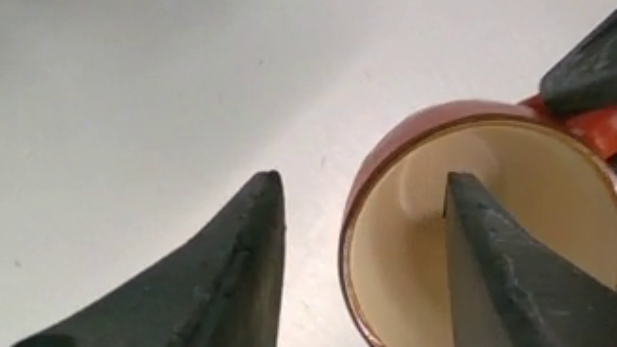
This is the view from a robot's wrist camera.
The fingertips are 143 mm off the table.
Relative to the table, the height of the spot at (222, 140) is 0 mm.
